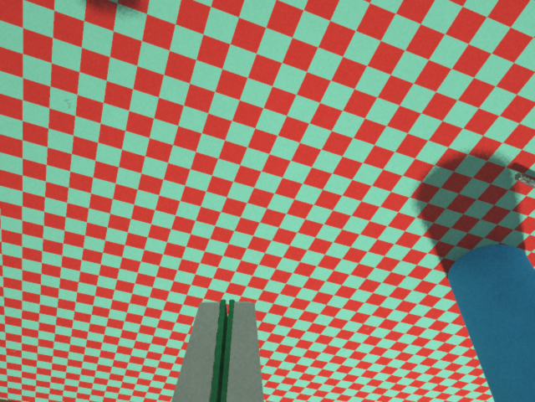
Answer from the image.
Horizontally, the cylinder at pixel <499, 316> is offset from the gripper to the right.
The lateral move that lines the hand up with the point at <489, 28> is 7.6 cm right.
The point at <451, 339> is positioned to the gripper's right.
The along-axis distance from the fingertips to the cylinder at pixel <499, 316> works out to 3.8 cm.
